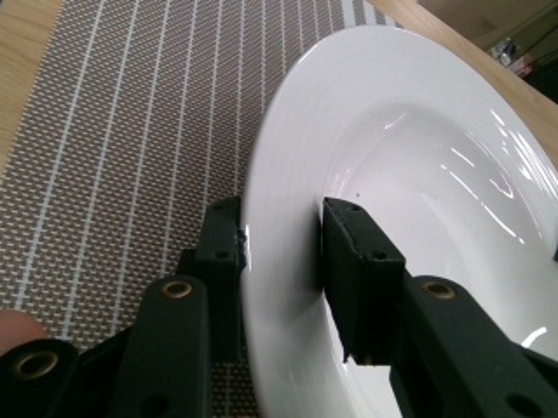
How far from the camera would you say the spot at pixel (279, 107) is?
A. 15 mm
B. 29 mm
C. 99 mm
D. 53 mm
C
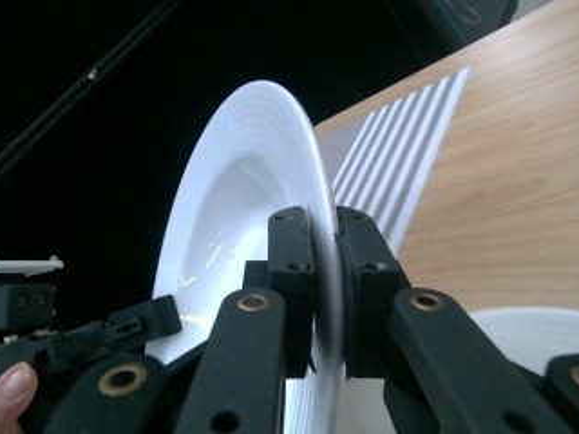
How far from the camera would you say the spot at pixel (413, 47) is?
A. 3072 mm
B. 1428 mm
B
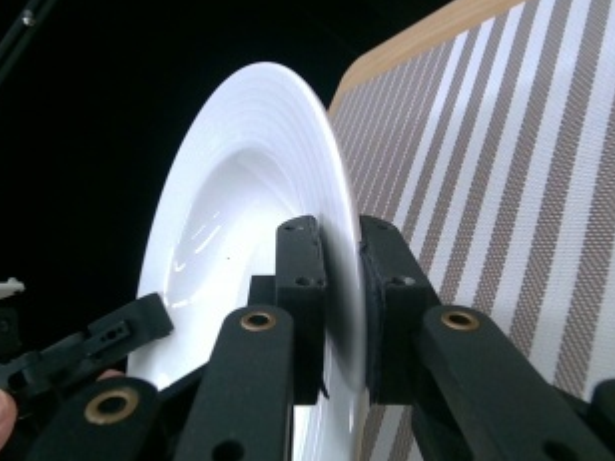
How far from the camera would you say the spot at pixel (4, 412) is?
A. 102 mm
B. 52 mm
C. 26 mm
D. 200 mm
D
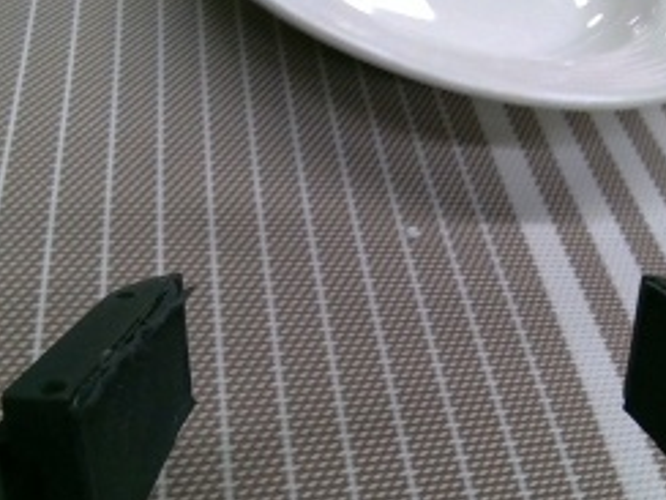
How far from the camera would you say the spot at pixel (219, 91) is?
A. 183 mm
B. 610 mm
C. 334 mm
A
